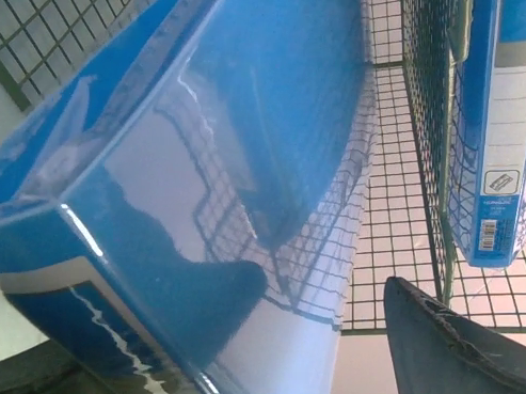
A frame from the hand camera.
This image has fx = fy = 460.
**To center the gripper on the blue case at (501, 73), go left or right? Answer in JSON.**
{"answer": "right"}

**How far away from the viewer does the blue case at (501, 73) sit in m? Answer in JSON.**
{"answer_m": 0.162}

